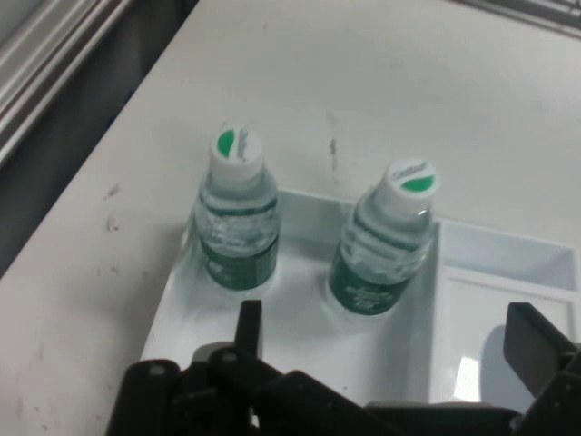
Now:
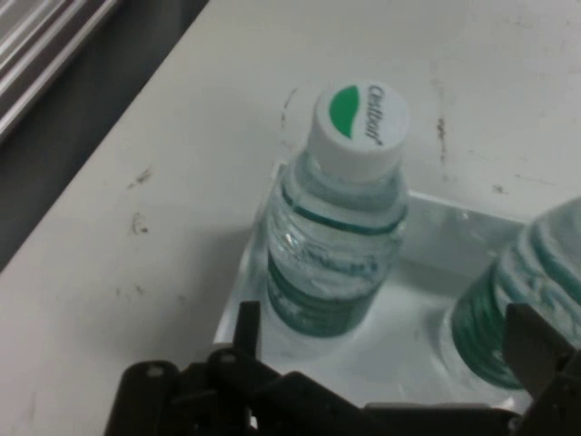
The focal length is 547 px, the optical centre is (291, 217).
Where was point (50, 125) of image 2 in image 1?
[37, 157]
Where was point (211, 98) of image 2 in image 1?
[162, 131]
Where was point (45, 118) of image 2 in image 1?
[33, 151]
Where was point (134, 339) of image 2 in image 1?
[111, 303]
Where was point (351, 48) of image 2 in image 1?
[267, 90]
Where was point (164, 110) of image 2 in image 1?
[128, 141]
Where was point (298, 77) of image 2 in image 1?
[227, 113]
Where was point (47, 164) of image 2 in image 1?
[35, 188]
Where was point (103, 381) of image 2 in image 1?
[90, 332]
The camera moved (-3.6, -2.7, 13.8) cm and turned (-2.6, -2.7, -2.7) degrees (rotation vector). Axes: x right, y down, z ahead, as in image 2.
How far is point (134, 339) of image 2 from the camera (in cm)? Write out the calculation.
Same point in image 1: (111, 303)
Lens distortion: small
Without the rotation = (111, 303) rotated by (2.6, 2.7, 2.7) degrees = (137, 269)
Shift in y = 269 − 339 = -70 px
Pixels from centre = 269 − 217 = 52 px
Depth = (focal length × move down − pixels from centre × move ahead) ÷ shift = (547 × (-2.7) − 52 × 13.8) ÷ (-70) = (-1476.9 − 717.6) ÷ (-70) = -2194.5 ÷ (-70) = 31.4 cm
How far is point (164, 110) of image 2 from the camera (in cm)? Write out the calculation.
Same point in image 1: (128, 141)
Lens distortion: small
Without the rotation = (128, 141) rotated by (2.6, 2.7, 2.7) degrees = (159, 110)
Shift in x = 159 − 164 = -5 px, too small to triangulate
Depth ≈ 37.9 cm
